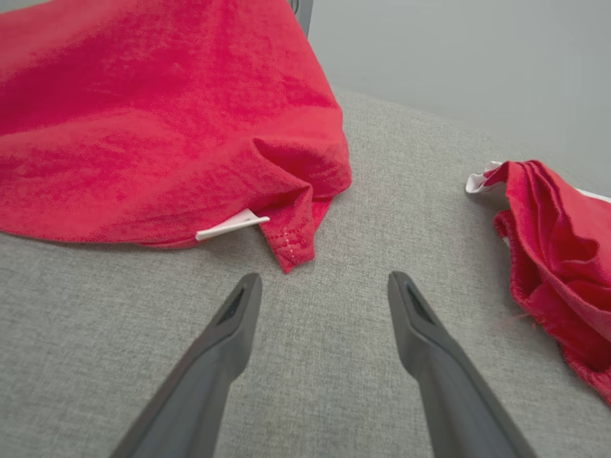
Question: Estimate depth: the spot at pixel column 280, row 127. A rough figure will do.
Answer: 18cm

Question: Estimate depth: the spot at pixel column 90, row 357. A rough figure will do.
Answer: 11cm

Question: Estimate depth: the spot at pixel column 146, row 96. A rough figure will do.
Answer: 19cm

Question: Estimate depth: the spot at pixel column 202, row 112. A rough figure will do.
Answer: 19cm

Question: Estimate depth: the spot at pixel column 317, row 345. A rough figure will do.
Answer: 12cm

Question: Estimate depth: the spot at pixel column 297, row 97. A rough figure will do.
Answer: 19cm

